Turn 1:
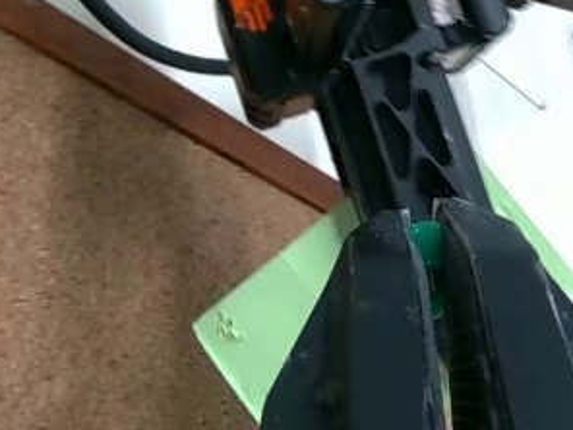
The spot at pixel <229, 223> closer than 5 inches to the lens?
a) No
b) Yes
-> a) No
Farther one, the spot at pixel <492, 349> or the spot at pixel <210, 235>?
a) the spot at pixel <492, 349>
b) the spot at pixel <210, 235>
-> b) the spot at pixel <210, 235>
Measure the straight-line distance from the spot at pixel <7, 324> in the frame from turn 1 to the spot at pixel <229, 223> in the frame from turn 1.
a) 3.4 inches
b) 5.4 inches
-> a) 3.4 inches
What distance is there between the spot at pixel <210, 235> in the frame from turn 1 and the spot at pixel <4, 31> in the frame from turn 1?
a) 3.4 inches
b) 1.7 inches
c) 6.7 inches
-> a) 3.4 inches
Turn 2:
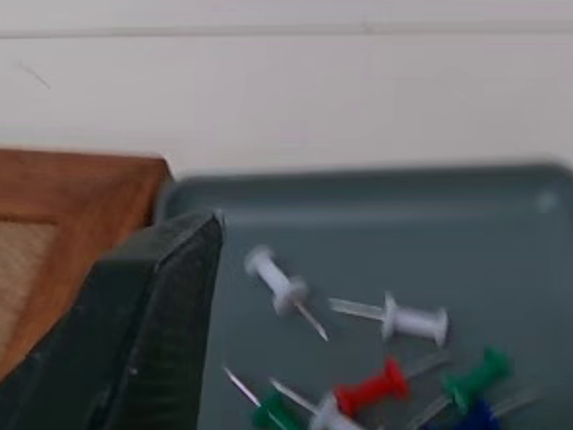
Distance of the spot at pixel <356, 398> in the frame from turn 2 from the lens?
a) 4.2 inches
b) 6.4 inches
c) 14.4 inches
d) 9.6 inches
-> b) 6.4 inches
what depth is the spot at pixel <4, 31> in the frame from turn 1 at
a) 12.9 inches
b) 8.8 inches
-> b) 8.8 inches
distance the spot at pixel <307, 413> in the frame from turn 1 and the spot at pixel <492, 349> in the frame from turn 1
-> 0.7 inches
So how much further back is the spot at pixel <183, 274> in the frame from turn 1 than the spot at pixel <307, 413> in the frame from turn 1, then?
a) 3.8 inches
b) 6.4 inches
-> b) 6.4 inches
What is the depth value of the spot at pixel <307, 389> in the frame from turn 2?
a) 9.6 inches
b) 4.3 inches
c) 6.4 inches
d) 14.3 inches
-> c) 6.4 inches
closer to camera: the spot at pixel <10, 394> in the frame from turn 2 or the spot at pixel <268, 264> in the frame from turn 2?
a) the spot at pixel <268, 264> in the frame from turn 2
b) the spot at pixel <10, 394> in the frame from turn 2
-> b) the spot at pixel <10, 394> in the frame from turn 2
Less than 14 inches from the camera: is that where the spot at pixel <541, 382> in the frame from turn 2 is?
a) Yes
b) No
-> a) Yes
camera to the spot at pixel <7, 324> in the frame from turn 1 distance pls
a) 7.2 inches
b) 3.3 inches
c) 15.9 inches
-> a) 7.2 inches
